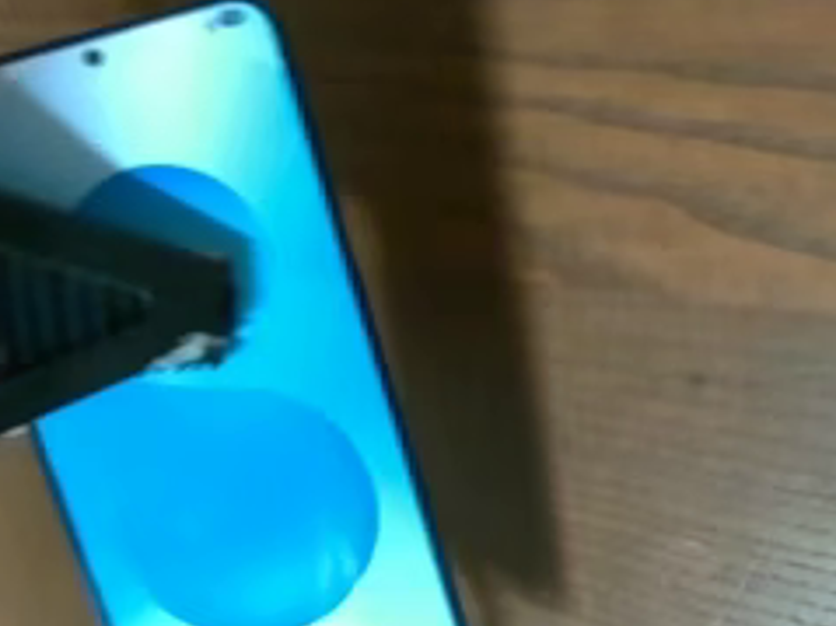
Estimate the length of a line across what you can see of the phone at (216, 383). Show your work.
True span ≈ 7.1 cm
Edge pixels: (39, 443), (371, 332)
Apparent span = √((371 - 39)² + (443 - 332)²) = 350 px
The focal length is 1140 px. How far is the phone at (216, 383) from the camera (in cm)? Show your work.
Depth = focal length × true span / apparent span = 1140 × 7.1 / 350 = 23.1 cm
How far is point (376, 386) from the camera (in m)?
0.234
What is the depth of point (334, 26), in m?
0.287
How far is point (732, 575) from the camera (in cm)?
23.9
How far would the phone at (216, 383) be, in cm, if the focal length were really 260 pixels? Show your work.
Depth = focal length × true span / apparent span = 260 × 7.1 / 350 = 5.3 cm
